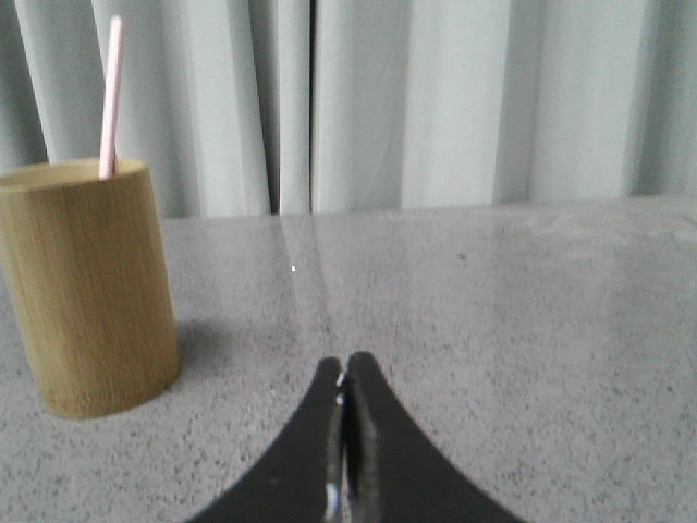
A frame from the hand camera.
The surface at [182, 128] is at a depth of 684 millimetres.
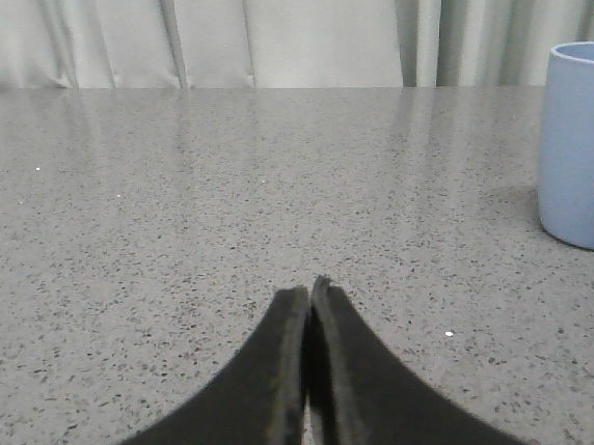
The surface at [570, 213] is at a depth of 285 millimetres.
